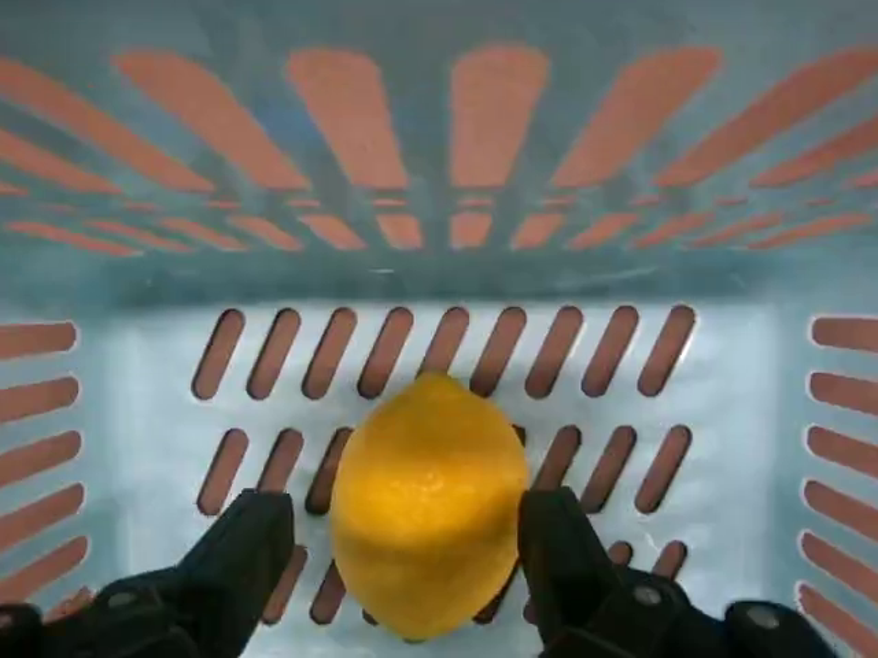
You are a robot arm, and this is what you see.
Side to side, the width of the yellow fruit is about 7.2 cm.
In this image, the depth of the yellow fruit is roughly 14.9 cm.
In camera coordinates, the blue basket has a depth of 20.6 cm.
